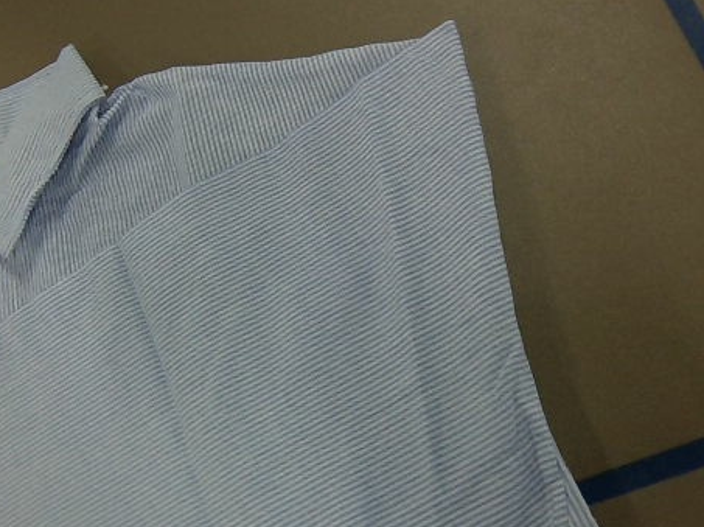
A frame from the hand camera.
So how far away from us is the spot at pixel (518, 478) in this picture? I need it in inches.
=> Approx. 10.9 inches
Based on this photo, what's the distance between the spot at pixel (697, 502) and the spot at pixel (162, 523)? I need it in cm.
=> Approx. 22.2 centimeters
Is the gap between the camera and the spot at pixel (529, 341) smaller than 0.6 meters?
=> Yes
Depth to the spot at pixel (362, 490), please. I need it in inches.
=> Approx. 11.6 inches
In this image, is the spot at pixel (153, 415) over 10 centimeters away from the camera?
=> Yes
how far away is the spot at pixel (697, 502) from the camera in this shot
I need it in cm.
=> Approx. 26.8 centimeters
